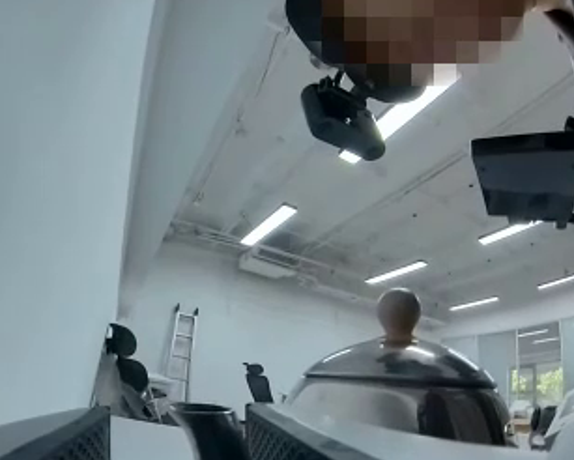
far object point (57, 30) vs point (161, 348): Point (161, 348)
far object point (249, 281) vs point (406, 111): Point (249, 281)
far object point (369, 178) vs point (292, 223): Point (292, 223)
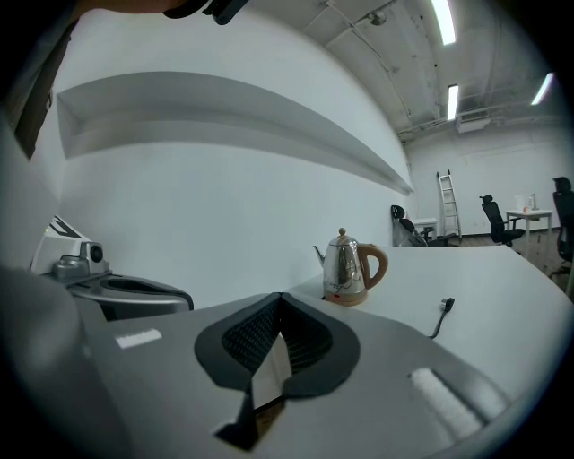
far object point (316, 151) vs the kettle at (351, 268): Point (316, 151)
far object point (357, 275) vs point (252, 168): Point (252, 168)
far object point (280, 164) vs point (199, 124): Point (280, 164)
